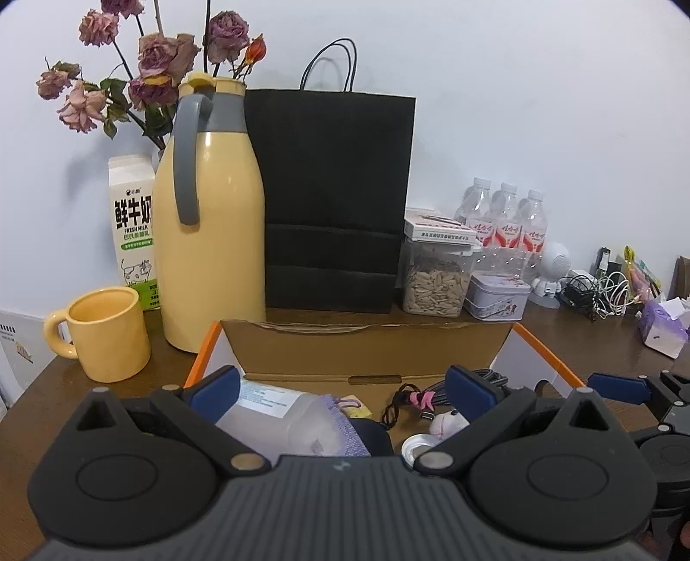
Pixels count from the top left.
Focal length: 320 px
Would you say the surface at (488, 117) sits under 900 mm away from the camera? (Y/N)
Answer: Y
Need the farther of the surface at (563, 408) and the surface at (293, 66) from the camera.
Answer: Looks like the surface at (293, 66).
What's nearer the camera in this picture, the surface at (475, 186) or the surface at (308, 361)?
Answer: The surface at (308, 361), I think.
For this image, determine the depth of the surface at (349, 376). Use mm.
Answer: That's 335 mm.
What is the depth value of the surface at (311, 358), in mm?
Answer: Its depth is about 320 mm.
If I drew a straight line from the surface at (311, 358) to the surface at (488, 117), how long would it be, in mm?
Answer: Around 529 mm, point to point.
